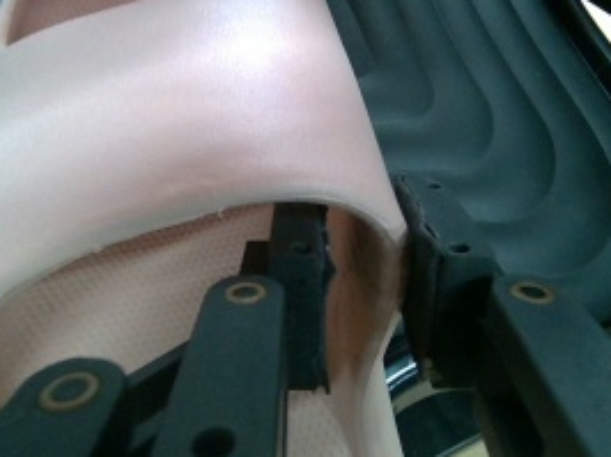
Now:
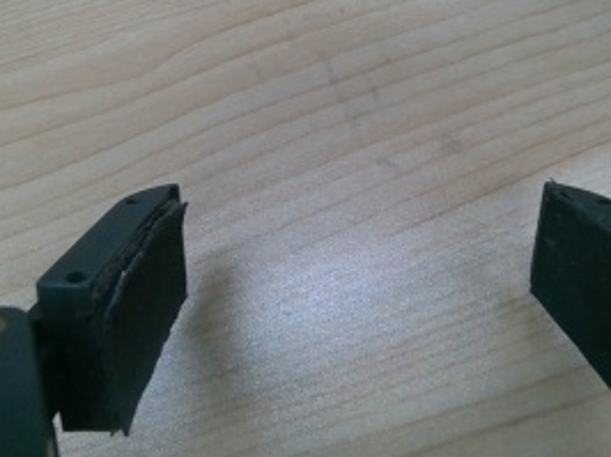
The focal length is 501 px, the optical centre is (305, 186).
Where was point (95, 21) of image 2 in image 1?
out of view
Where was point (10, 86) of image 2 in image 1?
out of view
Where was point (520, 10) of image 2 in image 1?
out of view
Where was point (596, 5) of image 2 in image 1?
out of view
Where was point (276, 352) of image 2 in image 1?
out of view
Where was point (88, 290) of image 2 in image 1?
on the gripper
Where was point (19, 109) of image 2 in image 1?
out of view
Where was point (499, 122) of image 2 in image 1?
out of view
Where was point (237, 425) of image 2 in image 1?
out of view
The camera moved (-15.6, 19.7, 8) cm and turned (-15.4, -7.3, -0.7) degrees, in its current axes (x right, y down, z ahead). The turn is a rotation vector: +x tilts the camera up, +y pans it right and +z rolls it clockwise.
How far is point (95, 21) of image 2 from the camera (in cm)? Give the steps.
Match in image 1: out of view, so can't triangulate
Depth: about 15.3 cm
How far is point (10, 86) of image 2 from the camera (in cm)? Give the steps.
Match in image 1: out of view, so can't triangulate
Depth: about 14.4 cm
